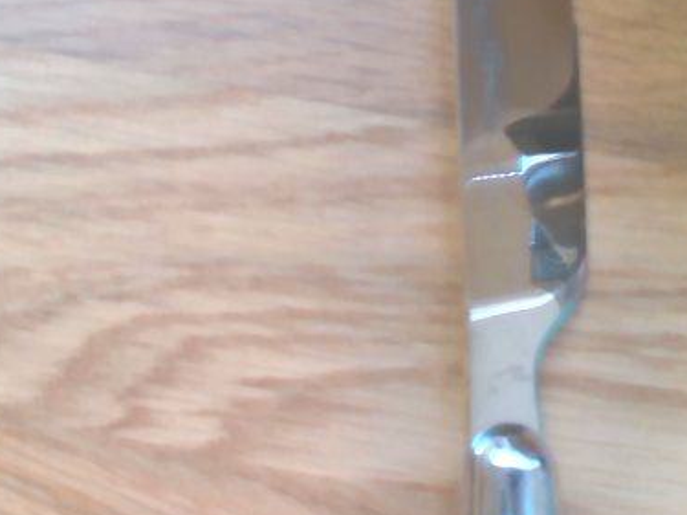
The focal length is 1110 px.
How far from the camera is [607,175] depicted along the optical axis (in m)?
0.159

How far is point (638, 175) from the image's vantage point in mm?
159

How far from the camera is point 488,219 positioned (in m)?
0.156

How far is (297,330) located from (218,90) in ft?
0.118

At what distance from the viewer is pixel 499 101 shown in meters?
0.157

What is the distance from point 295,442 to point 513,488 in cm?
3.0

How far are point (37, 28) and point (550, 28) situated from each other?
72 millimetres

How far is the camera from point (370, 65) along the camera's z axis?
6.20 inches

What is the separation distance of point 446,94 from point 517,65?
0.035 feet

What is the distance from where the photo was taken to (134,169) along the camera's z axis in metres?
0.156

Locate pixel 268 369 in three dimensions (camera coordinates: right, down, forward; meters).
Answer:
(-0.011, 0.016, 0.156)

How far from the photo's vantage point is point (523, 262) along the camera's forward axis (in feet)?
0.511

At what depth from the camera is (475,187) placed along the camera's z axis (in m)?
0.157

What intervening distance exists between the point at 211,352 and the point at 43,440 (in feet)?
0.087

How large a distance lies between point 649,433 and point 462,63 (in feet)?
0.189

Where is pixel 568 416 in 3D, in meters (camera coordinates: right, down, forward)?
(0.031, 0.022, 0.158)

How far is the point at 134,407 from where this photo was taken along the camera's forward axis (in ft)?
0.509

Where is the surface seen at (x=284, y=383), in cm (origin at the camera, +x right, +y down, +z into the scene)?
(-0.8, 1.8, 15.6)
